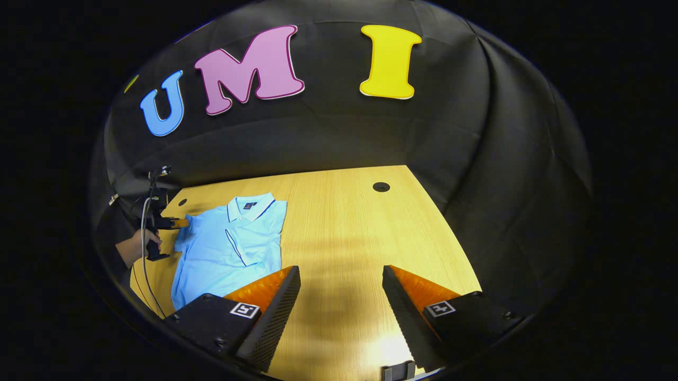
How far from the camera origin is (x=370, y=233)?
1.197 ft

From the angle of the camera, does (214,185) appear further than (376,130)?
Yes

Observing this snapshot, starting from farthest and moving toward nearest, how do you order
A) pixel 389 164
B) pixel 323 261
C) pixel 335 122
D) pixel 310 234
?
pixel 389 164 → pixel 335 122 → pixel 310 234 → pixel 323 261

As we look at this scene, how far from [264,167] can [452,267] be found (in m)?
0.690

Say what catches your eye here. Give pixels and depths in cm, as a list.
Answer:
- wooden table (344, 211): 44.0 cm

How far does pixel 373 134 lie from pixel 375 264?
0.441 metres

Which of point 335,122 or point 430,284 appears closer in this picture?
point 430,284

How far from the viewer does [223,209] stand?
0.488m

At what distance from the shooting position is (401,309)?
0.081m

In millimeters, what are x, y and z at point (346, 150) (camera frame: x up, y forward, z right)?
(158, 572, 25)

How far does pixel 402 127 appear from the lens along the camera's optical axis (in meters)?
0.502

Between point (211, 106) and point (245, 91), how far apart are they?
0.148 meters

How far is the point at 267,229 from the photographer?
0.404 m

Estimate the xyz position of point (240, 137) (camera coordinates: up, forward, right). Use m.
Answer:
(0.212, 0.494, -0.345)

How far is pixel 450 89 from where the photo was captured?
36.7 cm

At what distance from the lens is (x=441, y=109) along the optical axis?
16.89 inches

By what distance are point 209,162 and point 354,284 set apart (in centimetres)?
72.8

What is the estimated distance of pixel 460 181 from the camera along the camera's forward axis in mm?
569
